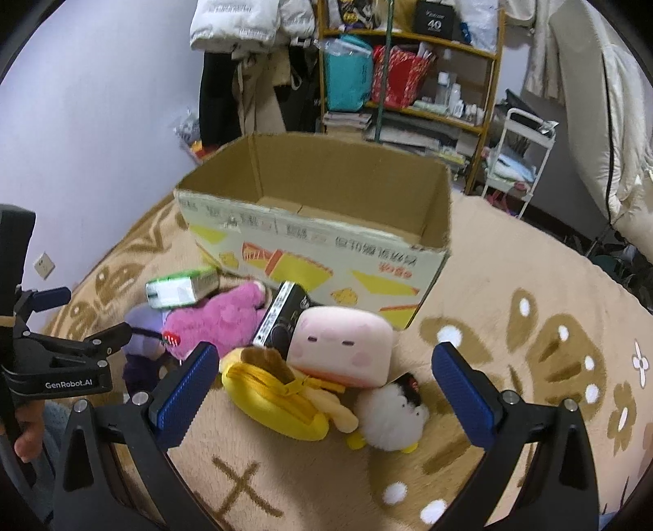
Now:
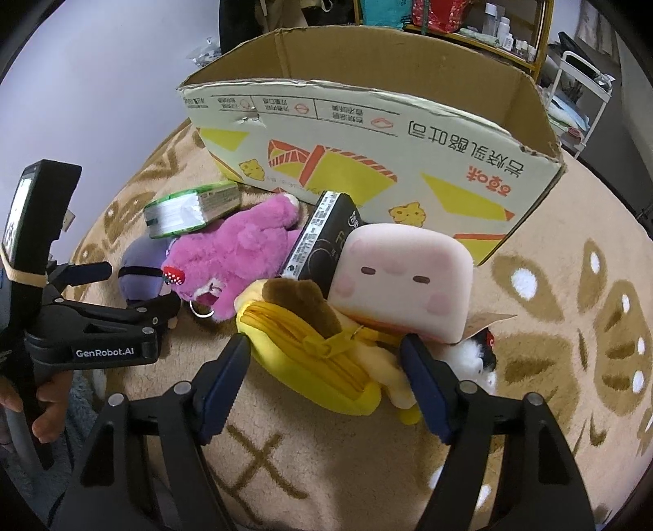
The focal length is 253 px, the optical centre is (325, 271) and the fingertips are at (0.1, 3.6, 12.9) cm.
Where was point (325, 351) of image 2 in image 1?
[285, 391]
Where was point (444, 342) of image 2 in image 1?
[370, 386]
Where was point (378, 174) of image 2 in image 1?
[320, 270]
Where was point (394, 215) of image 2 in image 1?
[335, 297]
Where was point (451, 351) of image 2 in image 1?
[377, 392]
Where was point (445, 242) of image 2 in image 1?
[365, 316]
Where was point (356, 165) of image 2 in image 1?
[304, 264]
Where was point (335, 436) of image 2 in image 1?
[300, 464]
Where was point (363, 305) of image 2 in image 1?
[309, 362]
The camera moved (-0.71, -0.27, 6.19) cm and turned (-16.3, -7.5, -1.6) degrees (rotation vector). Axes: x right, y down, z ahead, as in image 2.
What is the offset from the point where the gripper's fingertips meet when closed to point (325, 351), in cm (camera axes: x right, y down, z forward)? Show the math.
Match in image 1: (285, 391)
Lens distortion: too large to triangulate
Depth ≈ 9.5 cm
Right of the camera = (x − centre x) × depth ÷ focal length = (325 − 325) × 9.5 ÷ 253 = 0.0 cm
Down from the camera = (y − centre y) × depth ÷ focal length = (351 − 271) × 9.5 ÷ 253 = 3.0 cm
Offset = (right, down, depth) − fingertips = (0.0, 3.0, 9.5) − (0.1, 3.6, 12.9) = (-0.1, -0.6, -3.4) cm
Would the fingertips close on that exact spot? maybe
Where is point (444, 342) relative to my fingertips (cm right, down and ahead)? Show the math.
Match in image 1: (370, 386)
Lens distortion: too large to triangulate
Depth ≈ 11.5 cm
Right of the camera ≈ 6.1 cm
Down from the camera ≈ 3.6 cm
Offset = (right, down, depth) − fingertips = (6.1, 3.6, 11.5) − (0.1, 3.6, 12.9) = (6.0, 0.0, -1.4) cm
Would the fingertips close on that exact spot? no
